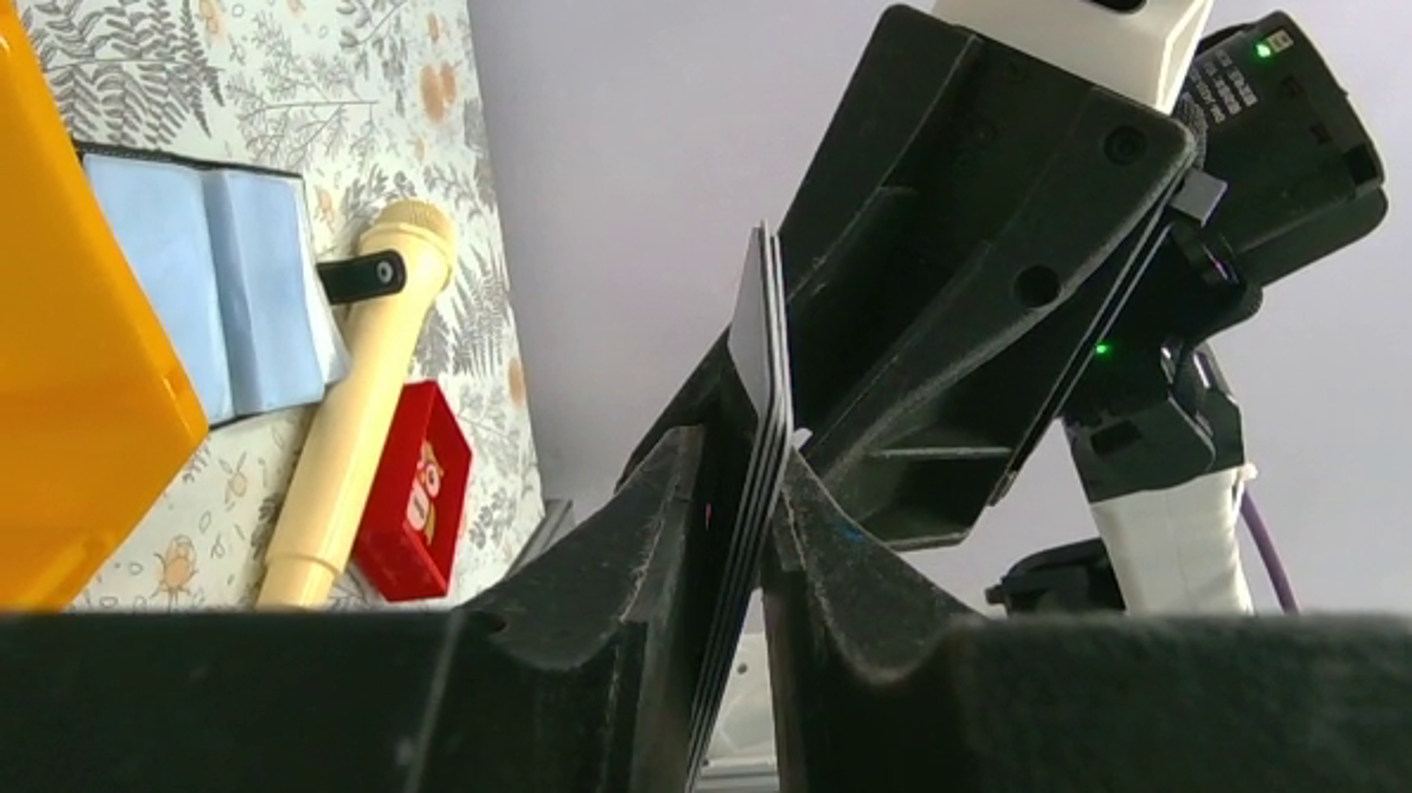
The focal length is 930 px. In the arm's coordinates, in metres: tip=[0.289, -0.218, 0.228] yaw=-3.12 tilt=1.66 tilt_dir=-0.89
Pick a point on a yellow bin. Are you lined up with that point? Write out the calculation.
Yellow bin: at (103, 420)
Going straight down, the gripper lands: left of the image
Offset right in the image ≈ -0.006 m (measured parallel to the ground, though from here the point appears right of the landing spot)
Offset up in the image ≈ 0.066 m
Image right, in the arm's axes = (cos(yaw), sin(yaw)) = (cos(-3.12), sin(-3.12)) = (-1.000, -0.022)
Image up, in the arm's axes = (-sin(yaw), cos(yaw)) = (0.022, -1.000)
Move = offset right · image right + offset up · image up = -0.006 · (-1.000, -0.022) + 0.066 · (0.022, -1.000) = (0.007, -0.066) m
New position = tip + move = (0.289, -0.218) + (0.007, -0.066) = (0.296, -0.284) m
Distance to move = √(0.007² + (-0.066)²) = 0.066 m
Lined up (within 0.02 m)? 0.066 ≥ 0.02, so no
